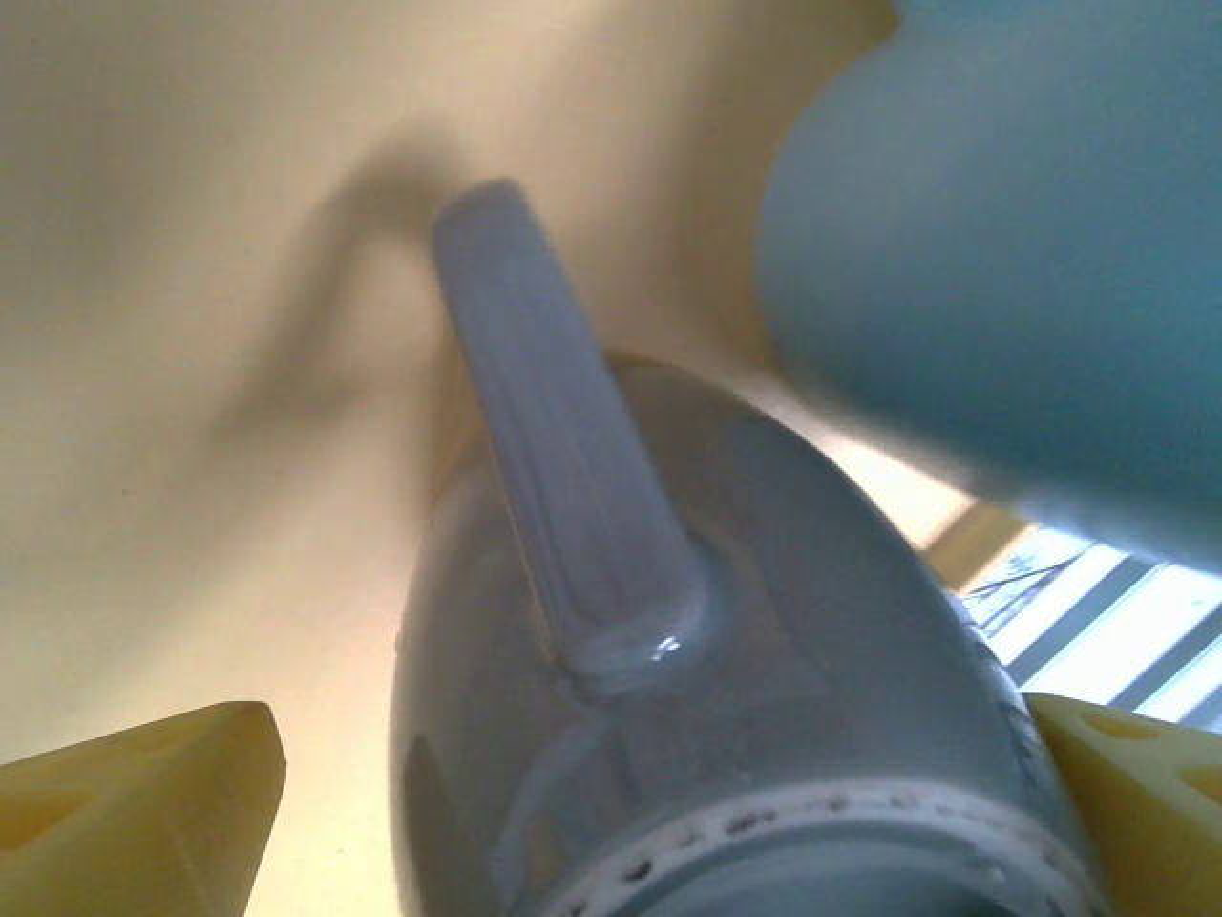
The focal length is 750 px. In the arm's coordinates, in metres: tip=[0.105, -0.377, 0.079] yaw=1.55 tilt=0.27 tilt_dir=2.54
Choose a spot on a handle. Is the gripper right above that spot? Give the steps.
Handle: pixel (617, 574)
Going straight down, the gripper lands at: (583, 562)
Error right in the image ≈ -0.005 m (measured in the arm's xy plane; from this camera angle, the point appears right of the landing spot)
Error up in the image ≈ 0.030 m
Image right, in the arm's axes = (cos(yaw), sin(yaw)) = (cos(1.55), sin(1.55)) = (0.021, 1.000)
Image up, in the arm's axes = (-sin(yaw), cos(yaw)) = (-1.000, 0.021)
Move = error right × image right + error up × image up = -0.005 × (0.021, 1.000) + 0.030 × (-1.000, 0.021) = (-0.030, -0.004) m
New position = tip + move = (0.105, -0.377) + (-0.030, -0.004) = (0.075, -0.381) m
Distance to move = √((-0.030)² + (-0.004)²) = 0.030 m
Lined up (within 0.02 m)? 0.030 ≥ 0.02, so no
